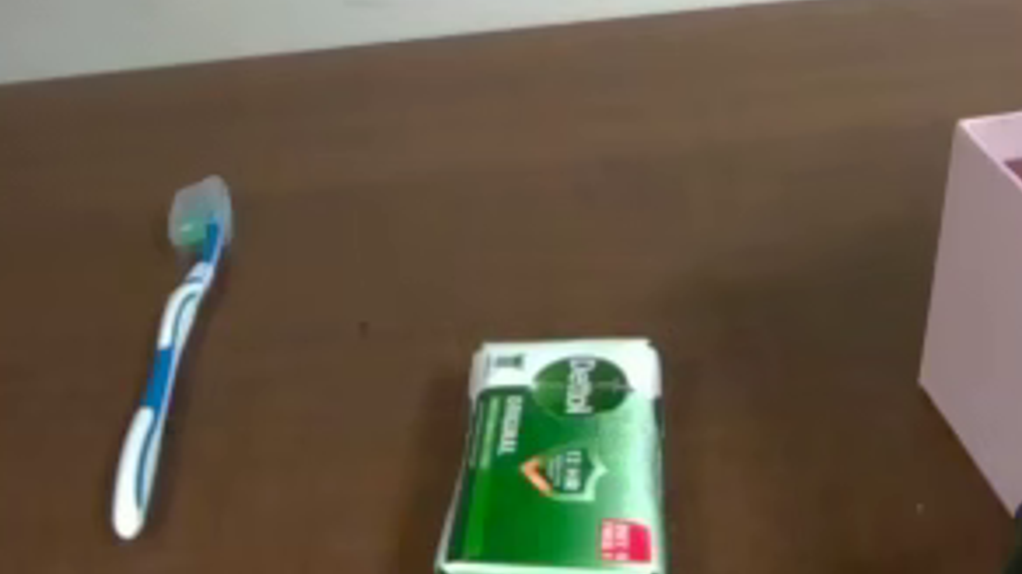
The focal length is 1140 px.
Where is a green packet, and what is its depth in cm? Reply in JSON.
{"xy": [551, 540], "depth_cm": 28.0}
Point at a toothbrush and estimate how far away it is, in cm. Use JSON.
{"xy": [201, 222], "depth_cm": 46.2}
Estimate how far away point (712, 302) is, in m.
0.398
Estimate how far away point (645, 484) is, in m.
0.292
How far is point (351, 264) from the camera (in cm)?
44.3
